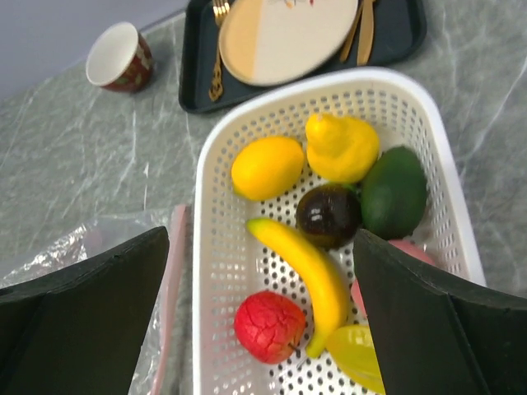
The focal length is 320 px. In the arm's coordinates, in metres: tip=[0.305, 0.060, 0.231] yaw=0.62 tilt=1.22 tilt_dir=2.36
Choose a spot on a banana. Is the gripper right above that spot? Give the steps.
Banana: pixel (314, 267)
Spot straight below the gripper: (357, 270)
Offset right in the picture ≈ -0.034 m
Offset up in the picture ≈ 0.002 m
Picture right, in the arm's axes = (cos(yaw), sin(yaw)) = (cos(0.62), sin(0.62)) = (0.814, 0.581)
Picture up, in the arm's axes = (-sin(yaw), cos(yaw)) = (-0.581, 0.814)
Move = offset right × picture right + offset up × picture up = -0.034 × (0.814, 0.581) + 0.002 × (-0.581, 0.814) = (-0.029, -0.018) m
New position = tip + move = (0.305, 0.060) + (-0.029, -0.018) = (0.276, 0.042) m
Length of the move = √((-0.029)² + (-0.018)²) = 0.034 m
Lined up (within 0.02 m)? 0.034 ≥ 0.02, so no
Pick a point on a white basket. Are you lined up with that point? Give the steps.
White basket: pixel (235, 267)
Spot straight below the gripper: (357, 270)
Offset right in the picture ≈ -0.129 m
Offset up in the picture ≈ 0.005 m
Picture right, in the arm's axes = (cos(yaw), sin(yaw)) = (cos(0.62), sin(0.62)) = (0.814, 0.581)
Picture up, in the arm's axes = (-sin(yaw), cos(yaw)) = (-0.581, 0.814)
Move = offset right × picture right + offset up × picture up = -0.129 × (0.814, 0.581) + 0.005 × (-0.581, 0.814) = (-0.108, -0.071) m
New position = tip + move = (0.305, 0.060) + (-0.108, -0.071) = (0.197, -0.011) m
Length of the move = √((-0.108)² + (-0.071)²) = 0.129 m
Lined up (within 0.02 m)? 0.129 ≥ 0.02, so no
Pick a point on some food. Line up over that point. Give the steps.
Food: pixel (268, 166)
Spot straight below the gripper: (357, 270)
Offset right in the picture ≈ -0.075 m
Offset up in the picture ≈ 0.109 m
Picture right, in the arm's axes = (cos(yaw), sin(yaw)) = (cos(0.62), sin(0.62)) = (0.814, 0.581)
Picture up, in the arm's axes = (-sin(yaw), cos(yaw)) = (-0.581, 0.814)
Move = offset right × picture right + offset up × picture up = -0.075 × (0.814, 0.581) + 0.109 × (-0.581, 0.814) = (-0.124, 0.045) m
New position = tip + move = (0.305, 0.060) + (-0.124, 0.045) = (0.181, 0.105) m
Length of the move = √((-0.124)² + 0.045²) = 0.132 m
Already lined up (within 0.02 m)? 0.132 ≥ 0.02, so no
